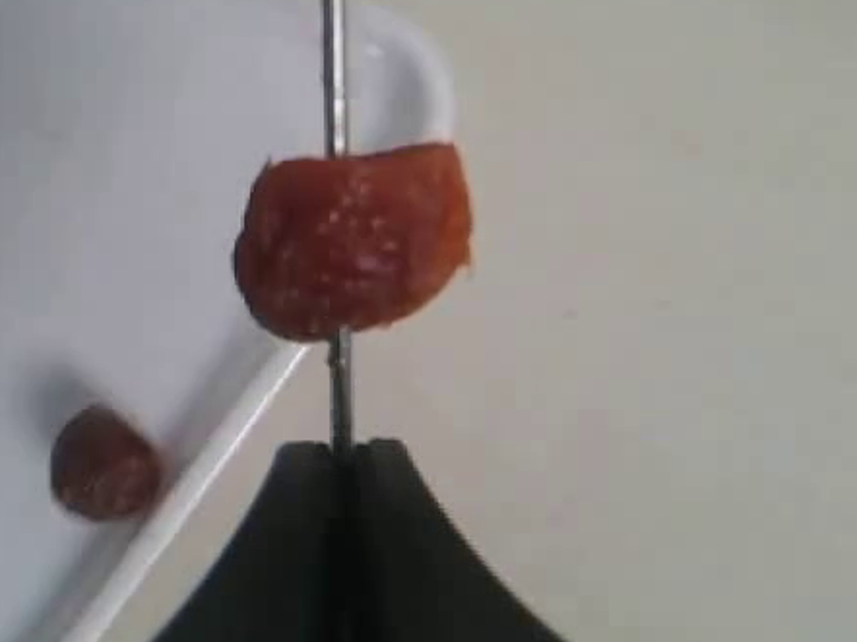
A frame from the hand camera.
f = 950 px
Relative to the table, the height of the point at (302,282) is 13.3cm.
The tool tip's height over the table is 11.0cm.
